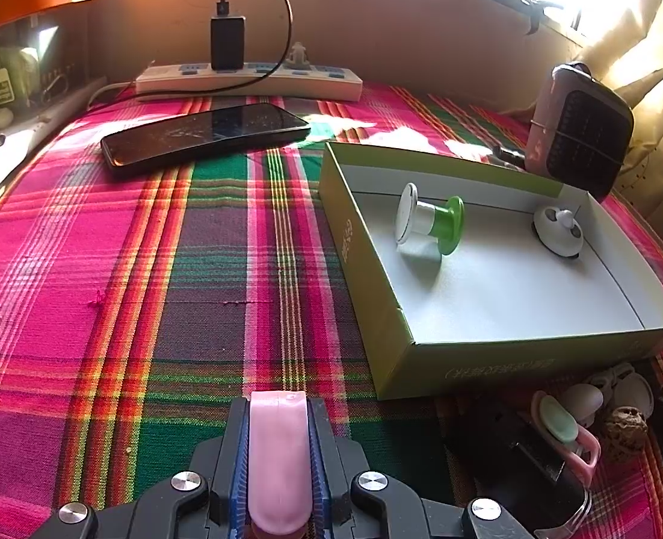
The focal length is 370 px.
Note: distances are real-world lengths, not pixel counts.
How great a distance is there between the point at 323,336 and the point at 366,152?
0.400 ft

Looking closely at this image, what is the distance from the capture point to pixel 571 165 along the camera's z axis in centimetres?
30.9

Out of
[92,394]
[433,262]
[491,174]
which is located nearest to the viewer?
[92,394]

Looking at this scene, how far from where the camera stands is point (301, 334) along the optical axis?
0.494ft

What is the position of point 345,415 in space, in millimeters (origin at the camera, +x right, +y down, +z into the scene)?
(6, 53, 128)

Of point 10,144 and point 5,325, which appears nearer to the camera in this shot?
point 5,325

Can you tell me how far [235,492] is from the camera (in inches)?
2.64

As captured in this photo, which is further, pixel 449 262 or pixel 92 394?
pixel 449 262

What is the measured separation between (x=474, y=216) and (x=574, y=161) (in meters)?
0.176

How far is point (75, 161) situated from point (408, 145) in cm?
28.0

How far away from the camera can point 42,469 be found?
0.085 m

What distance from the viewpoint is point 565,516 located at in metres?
0.089

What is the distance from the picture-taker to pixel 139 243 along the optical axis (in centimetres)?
17.5

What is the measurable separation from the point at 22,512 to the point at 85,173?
22.3 cm

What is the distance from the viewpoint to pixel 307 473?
8.8 cm

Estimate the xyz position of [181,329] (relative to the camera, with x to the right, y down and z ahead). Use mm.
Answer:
(-61, 24, 141)

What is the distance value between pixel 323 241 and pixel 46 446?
0.162 m

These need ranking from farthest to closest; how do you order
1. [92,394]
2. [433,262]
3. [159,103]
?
[159,103] > [433,262] > [92,394]

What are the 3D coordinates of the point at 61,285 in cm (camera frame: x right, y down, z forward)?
(-12.9, 0.4, 14.5)

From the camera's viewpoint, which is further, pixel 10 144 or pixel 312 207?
pixel 10 144

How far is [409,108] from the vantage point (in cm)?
42.7

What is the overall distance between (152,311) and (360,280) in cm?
8.9

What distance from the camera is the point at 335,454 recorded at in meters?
0.083
